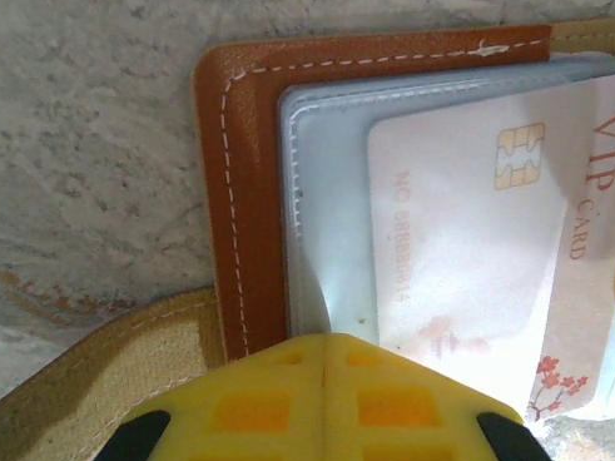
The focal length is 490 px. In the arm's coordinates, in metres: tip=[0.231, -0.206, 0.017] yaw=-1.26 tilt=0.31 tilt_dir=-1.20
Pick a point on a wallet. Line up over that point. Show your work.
Wallet: pixel (46, 430)
Spot straight below the gripper: (311, 337)
Offset right in the picture: about -0.045 m
Offset up in the picture: about 0.007 m, after correcting for the viewing angle (in raw pixels, the point is below the landing spot)
Picture right, in the arm's axes = (cos(yaw), sin(yaw)) = (cos(-1.26), sin(-1.26)) = (0.306, -0.952)
Picture up, in the arm's axes = (-sin(yaw), cos(yaw)) = (0.952, 0.306)
Move = offset right * picture right + offset up * picture up = -0.045 * (0.306, -0.952) + 0.007 * (0.952, 0.306) = (-0.007, 0.045) m
Target = tip + move = (0.231, -0.206) + (-0.007, 0.045) = (0.224, -0.161) m
Distance to move = sqrt((-0.007)^2 + 0.045^2) = 0.046 m
Lined up before the move (within 0.02 m)? 0.046 >= 0.02, so no
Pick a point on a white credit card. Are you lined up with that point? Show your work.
White credit card: pixel (477, 182)
Spot straight below the gripper: (311, 337)
Offset right in the picture: about 0.027 m
Offset up in the picture: about 0.035 m
Picture right, in the arm's axes = (cos(yaw), sin(yaw)) = (cos(-1.26), sin(-1.26)) = (0.306, -0.952)
Picture up, in the arm's axes = (-sin(yaw), cos(yaw)) = (0.952, 0.306)
Move = offset right * picture right + offset up * picture up = 0.027 * (0.306, -0.952) + 0.035 * (0.952, 0.306) = (0.042, -0.015) m
Target = tip + move = (0.231, -0.206) + (0.042, -0.015) = (0.273, -0.221) m
Distance to move = sqrt(0.042^2 + (-0.015)^2) = 0.045 m
Lined up (within 0.02 m)? 0.045 >= 0.02, so no
